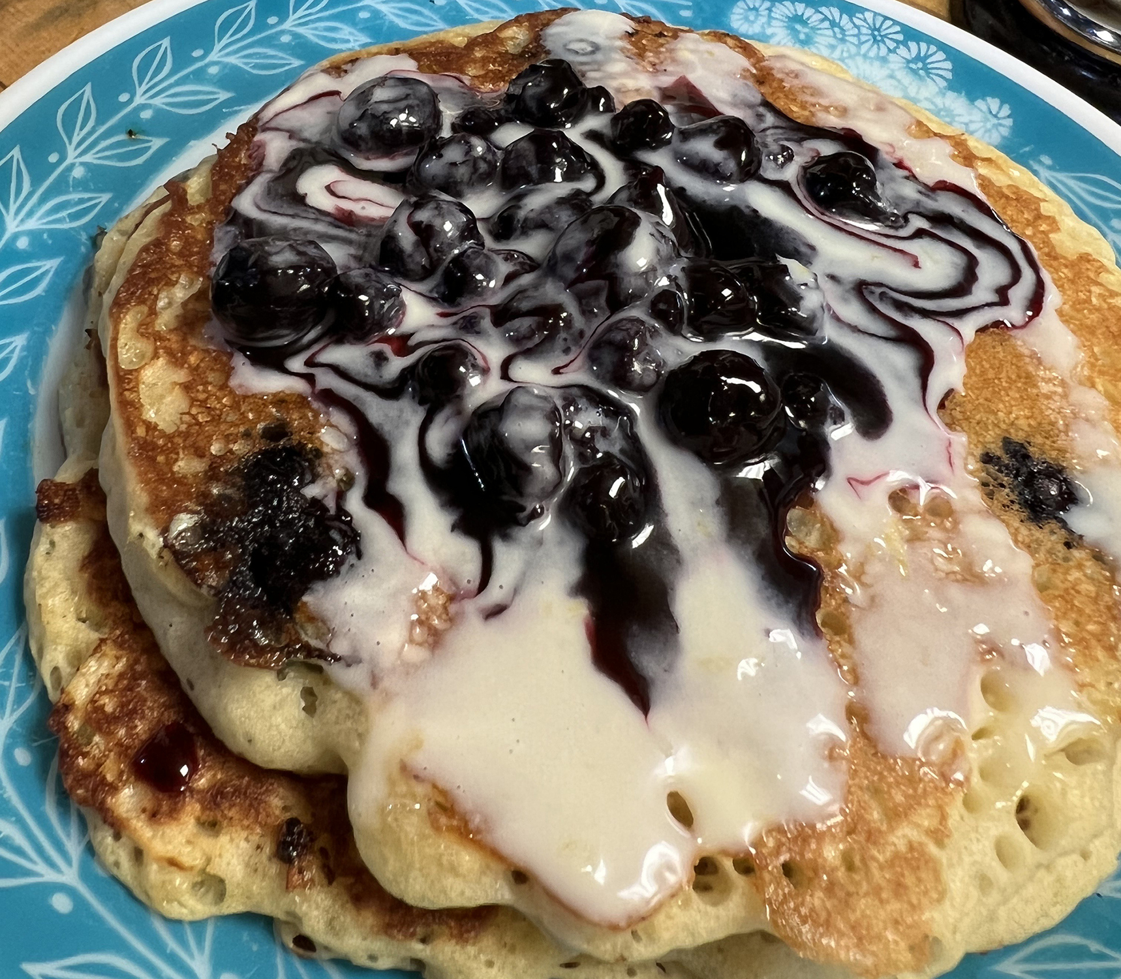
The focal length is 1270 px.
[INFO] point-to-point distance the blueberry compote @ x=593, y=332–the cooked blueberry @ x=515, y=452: 1.0 inches
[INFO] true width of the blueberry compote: 4.0 inches
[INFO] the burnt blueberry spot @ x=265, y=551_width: 0.8 inches
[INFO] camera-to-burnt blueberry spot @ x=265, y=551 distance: 5.9 inches
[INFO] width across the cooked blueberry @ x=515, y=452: 0.6 inches
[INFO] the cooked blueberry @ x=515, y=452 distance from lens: 5.7 inches
